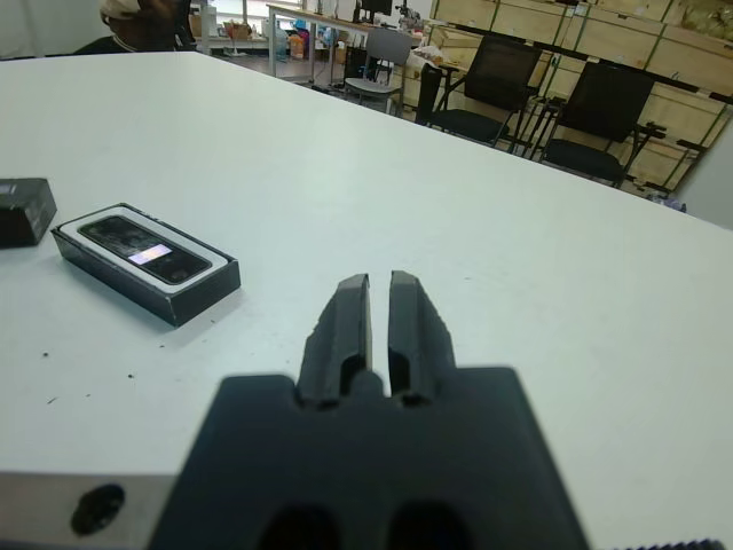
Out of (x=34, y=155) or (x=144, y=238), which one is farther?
(x=34, y=155)

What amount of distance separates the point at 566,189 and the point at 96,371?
59.4 centimetres

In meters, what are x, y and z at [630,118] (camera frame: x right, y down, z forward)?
(1.562, -1.085, 2.075)

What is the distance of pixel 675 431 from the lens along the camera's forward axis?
0.632 feet

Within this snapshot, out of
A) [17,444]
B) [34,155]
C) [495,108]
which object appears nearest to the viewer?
[17,444]

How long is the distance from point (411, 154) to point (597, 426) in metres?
0.452

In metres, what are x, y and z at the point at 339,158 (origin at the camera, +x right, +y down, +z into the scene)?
(-0.051, -0.180, 0.452)

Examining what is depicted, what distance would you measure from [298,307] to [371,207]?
0.558ft

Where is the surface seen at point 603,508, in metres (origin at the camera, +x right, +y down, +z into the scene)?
(0.102, 0.097, 0.151)

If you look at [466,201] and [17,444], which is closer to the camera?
[17,444]

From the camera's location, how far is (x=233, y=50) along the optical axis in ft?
11.394

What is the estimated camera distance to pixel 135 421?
147 millimetres

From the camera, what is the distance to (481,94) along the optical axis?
2.442 m

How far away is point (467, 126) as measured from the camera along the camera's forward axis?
2236mm

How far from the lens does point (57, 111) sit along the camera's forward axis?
16.32 inches

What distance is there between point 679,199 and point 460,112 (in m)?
1.588

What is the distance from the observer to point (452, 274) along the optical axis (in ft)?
0.915

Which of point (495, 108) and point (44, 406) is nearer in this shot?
point (44, 406)

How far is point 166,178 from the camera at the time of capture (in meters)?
0.322

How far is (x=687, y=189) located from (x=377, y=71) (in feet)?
8.070

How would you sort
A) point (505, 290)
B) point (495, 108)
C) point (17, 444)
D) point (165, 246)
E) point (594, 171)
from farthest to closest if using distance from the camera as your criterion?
1. point (495, 108)
2. point (594, 171)
3. point (505, 290)
4. point (165, 246)
5. point (17, 444)

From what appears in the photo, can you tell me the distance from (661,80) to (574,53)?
58.2cm

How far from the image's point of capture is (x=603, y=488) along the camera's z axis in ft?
0.520
